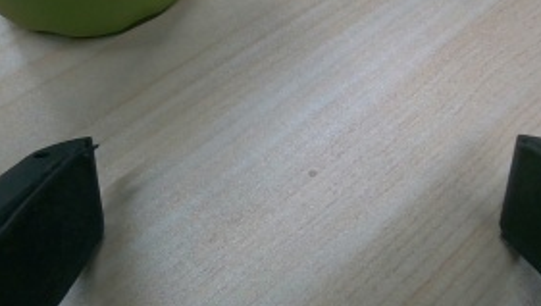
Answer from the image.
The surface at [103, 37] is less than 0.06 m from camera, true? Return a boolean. false
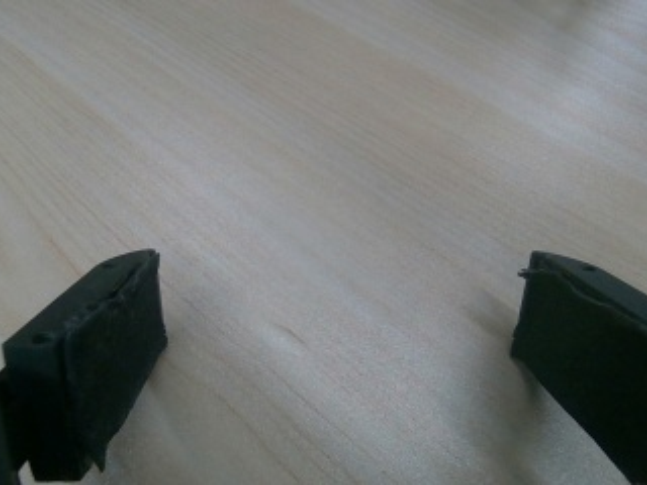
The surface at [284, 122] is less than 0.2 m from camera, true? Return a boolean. true
